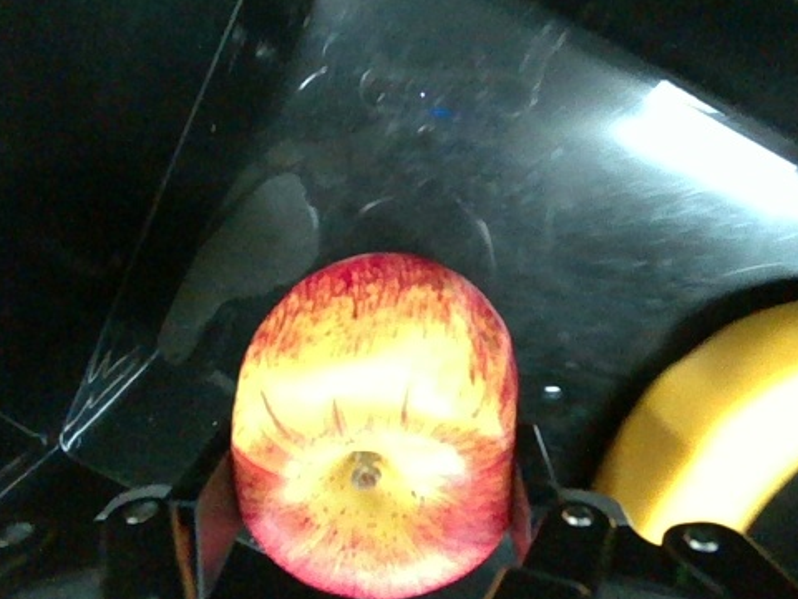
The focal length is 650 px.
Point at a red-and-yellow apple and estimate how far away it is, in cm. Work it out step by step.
Pixel: (374, 447)
Endpoints: (233, 420), (513, 434)
Size in pixels = √((513 - 233)² + (434 - 420)²) = 280 px
True size ≈ 5.9 cm
Distance from the camera = focal length · true size / size in pixels = 650 · 5.9 / 280 = 13.7 cm
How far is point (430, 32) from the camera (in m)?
0.200
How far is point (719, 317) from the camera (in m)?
0.213
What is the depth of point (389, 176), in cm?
21.1
